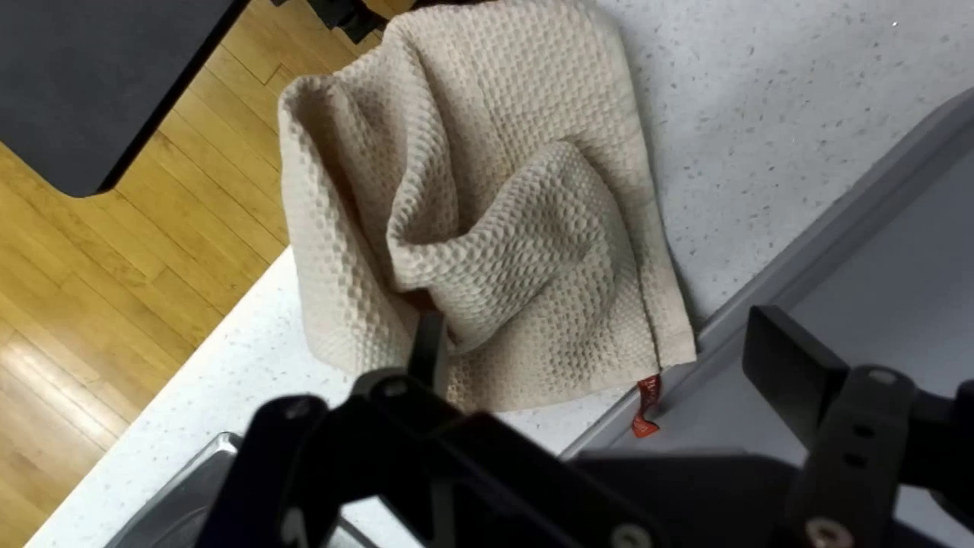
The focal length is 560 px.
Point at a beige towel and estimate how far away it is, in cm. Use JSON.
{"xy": [468, 183], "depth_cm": 26.9}
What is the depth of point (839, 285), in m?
0.275
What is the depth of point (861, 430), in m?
0.091
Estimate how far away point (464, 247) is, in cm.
22.4
